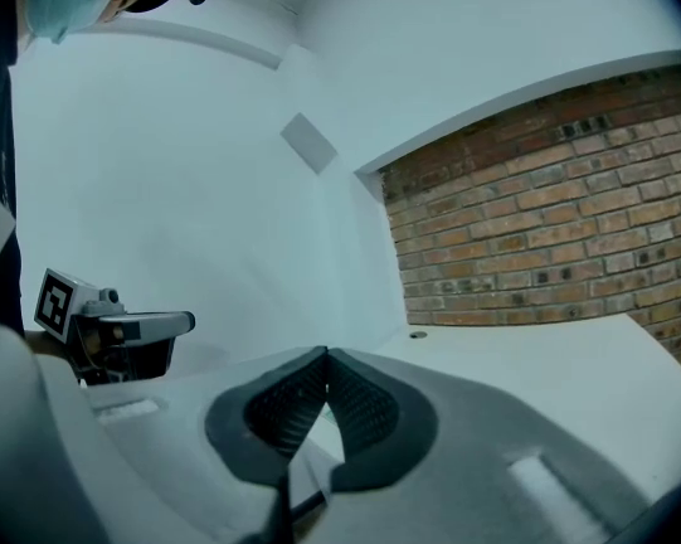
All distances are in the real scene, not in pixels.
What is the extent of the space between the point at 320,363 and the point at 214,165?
686 mm

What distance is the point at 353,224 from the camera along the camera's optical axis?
2.282 feet

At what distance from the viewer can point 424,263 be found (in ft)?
2.397

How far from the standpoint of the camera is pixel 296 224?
2.247ft

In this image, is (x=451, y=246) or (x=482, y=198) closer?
(x=482, y=198)

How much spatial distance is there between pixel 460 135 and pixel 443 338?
0.722 m

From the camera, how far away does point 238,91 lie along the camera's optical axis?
0.541 m

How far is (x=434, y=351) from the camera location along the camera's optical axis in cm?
54.5

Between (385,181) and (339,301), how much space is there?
1.834 ft

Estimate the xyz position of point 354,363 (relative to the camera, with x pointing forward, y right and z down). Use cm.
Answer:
(9.1, 0.7, 4.5)

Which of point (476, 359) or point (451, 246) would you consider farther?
point (451, 246)

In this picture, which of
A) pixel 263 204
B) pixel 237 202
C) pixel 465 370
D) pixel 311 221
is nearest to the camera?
pixel 465 370

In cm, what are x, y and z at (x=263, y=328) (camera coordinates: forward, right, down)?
(56.4, -23.9, 18.0)

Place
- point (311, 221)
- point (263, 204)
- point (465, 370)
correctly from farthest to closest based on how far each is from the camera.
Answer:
point (311, 221)
point (263, 204)
point (465, 370)

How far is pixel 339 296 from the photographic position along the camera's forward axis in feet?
2.582

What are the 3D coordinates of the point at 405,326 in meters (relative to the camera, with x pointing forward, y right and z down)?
(0.799, 0.282, 0.236)

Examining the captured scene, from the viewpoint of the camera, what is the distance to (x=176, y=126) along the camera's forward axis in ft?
1.306

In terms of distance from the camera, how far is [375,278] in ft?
2.378

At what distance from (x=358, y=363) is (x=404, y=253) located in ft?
2.462

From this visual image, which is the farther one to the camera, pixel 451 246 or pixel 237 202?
pixel 451 246

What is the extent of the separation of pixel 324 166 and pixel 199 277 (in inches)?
25.37

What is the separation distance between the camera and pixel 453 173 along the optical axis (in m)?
0.594

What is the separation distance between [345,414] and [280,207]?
0.675 m
